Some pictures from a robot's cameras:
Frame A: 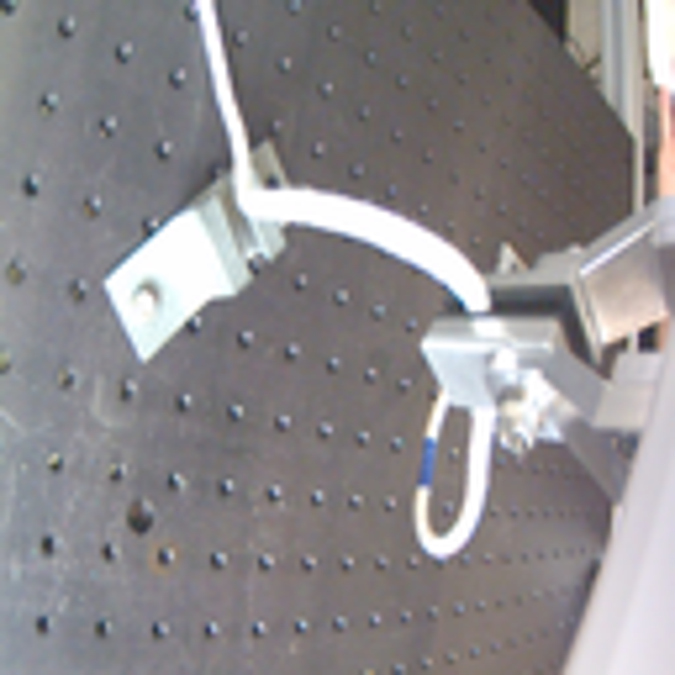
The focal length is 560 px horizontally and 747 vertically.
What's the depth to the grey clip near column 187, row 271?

23.1 centimeters

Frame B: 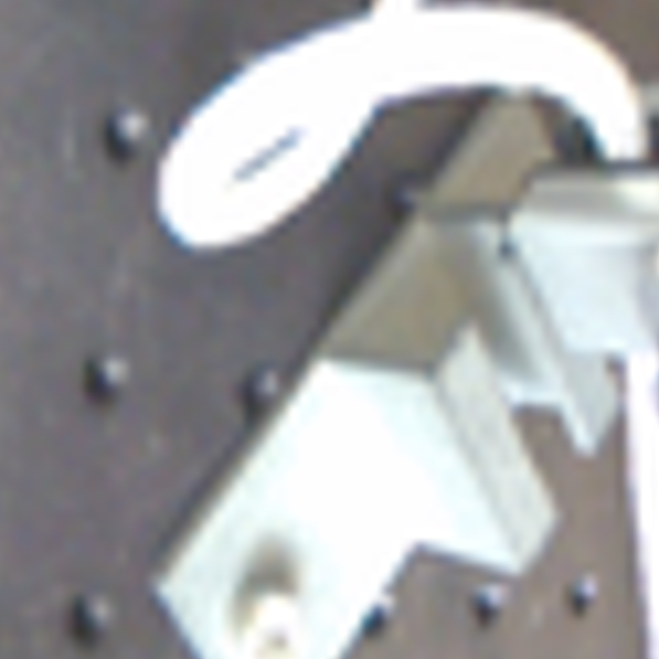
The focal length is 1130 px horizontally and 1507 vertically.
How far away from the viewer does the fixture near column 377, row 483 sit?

18.0 centimeters

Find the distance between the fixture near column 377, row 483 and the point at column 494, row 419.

2.8 centimeters

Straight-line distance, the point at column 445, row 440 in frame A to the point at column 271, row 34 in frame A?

20.4 centimeters

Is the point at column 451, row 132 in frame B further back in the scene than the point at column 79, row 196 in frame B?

Yes

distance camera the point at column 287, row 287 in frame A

26.5 centimeters

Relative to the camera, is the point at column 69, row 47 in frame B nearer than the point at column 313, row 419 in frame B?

Yes

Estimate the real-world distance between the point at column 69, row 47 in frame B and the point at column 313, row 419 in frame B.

5.6 centimeters

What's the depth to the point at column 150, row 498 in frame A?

22.4 centimeters

